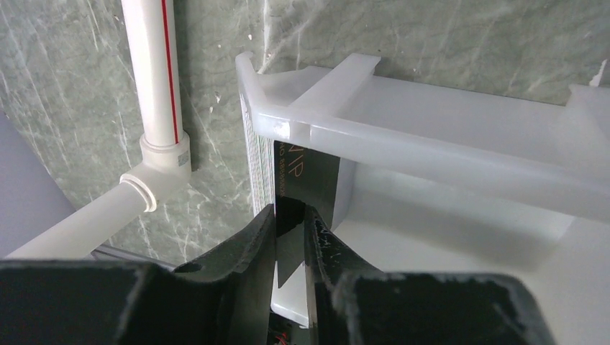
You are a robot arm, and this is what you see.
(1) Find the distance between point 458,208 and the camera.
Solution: Approximately 168 millimetres.
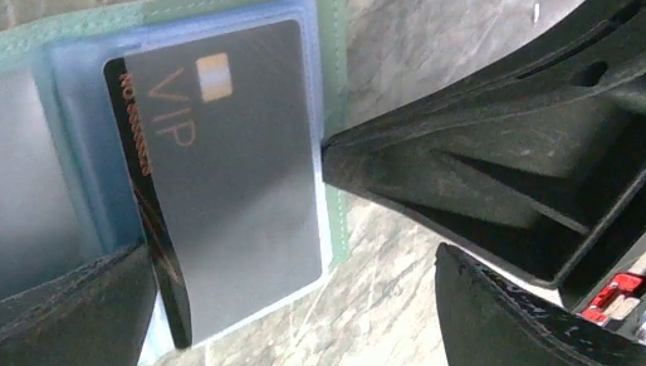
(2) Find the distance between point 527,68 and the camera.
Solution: Approximately 153 millimetres.
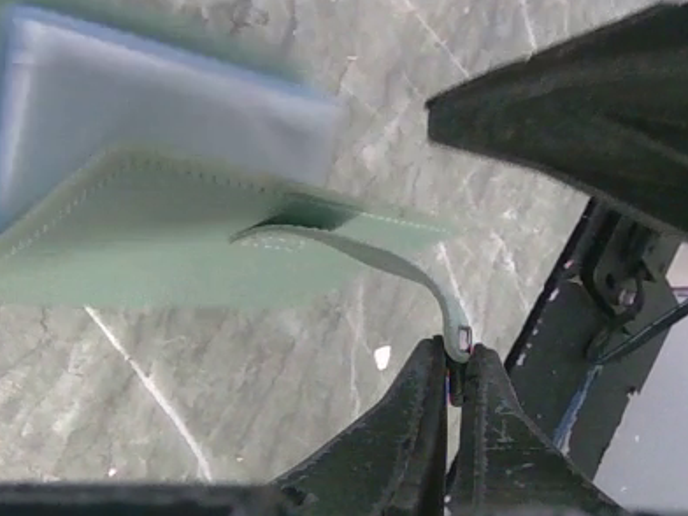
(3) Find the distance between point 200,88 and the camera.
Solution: Approximately 232 millimetres.
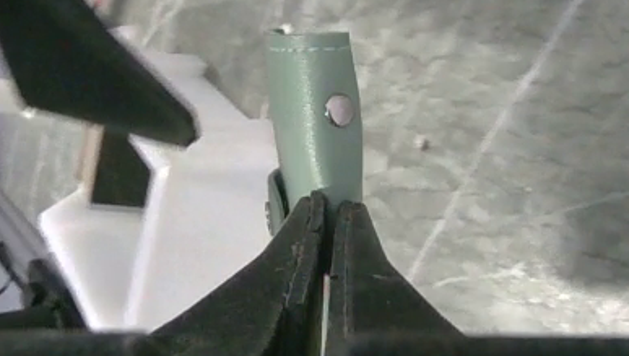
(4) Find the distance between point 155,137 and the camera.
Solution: Approximately 243 millimetres.
